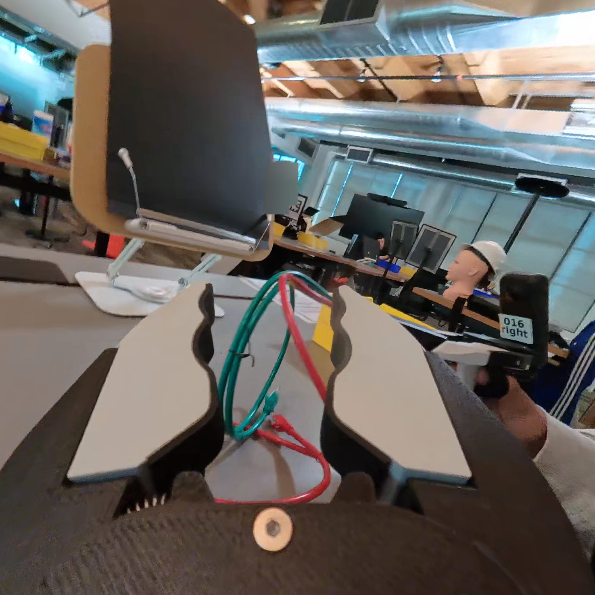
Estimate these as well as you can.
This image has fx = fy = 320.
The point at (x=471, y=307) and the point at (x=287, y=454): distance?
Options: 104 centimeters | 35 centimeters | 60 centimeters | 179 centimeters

179 centimeters

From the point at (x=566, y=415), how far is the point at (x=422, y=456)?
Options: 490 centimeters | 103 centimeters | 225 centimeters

225 centimeters

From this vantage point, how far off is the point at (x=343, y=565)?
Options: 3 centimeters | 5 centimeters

5 centimeters

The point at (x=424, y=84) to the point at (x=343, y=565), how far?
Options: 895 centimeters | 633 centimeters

633 centimeters

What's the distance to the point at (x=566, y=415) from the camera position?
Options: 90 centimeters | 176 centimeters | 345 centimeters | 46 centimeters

176 centimeters

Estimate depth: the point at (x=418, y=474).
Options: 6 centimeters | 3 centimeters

6 centimeters

